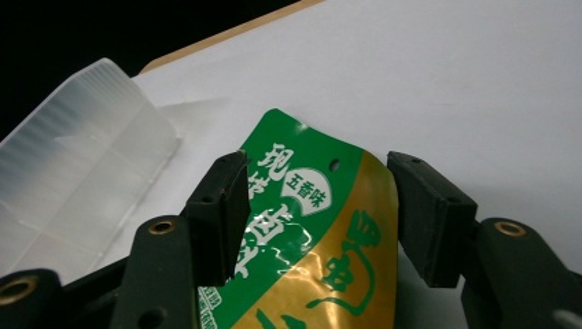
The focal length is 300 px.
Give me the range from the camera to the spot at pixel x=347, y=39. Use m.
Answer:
Roughly 0.250 m.
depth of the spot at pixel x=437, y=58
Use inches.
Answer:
7.2 in.
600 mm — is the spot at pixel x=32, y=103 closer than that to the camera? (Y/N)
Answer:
N
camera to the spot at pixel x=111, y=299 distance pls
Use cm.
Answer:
6.5 cm from the camera.
